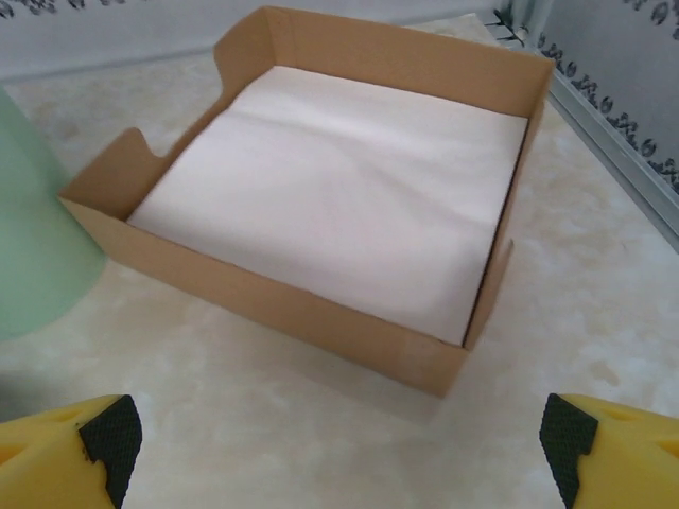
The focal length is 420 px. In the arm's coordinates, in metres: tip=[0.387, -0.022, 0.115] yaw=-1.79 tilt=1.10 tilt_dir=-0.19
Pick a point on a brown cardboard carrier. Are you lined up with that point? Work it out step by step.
Brown cardboard carrier: at (499, 80)
Where the gripper would land if lowered straight down: (355, 488)
Error right in the picture ~ 0.103 m
Error up in the picture ~ 0.235 m
Picture right, in the arm's axes = (cos(yaw), sin(yaw)) = (cos(-1.79), sin(-1.79)) = (-0.217, -0.976)
Picture up, in the arm's axes = (-sin(yaw), cos(yaw)) = (0.976, -0.217)
Move = error right * picture right + error up * picture up = 0.103 * (-0.217, -0.976) + 0.235 * (0.976, -0.217) = (0.207, -0.152) m
Target = tip + move = (0.387, -0.022) + (0.207, -0.152) = (0.594, -0.174) m
Length of the move = sqrt(0.207**2 + (-0.152)**2) = 0.257 m
Lined up (within 0.02 m)? 0.257 >= 0.02, so no
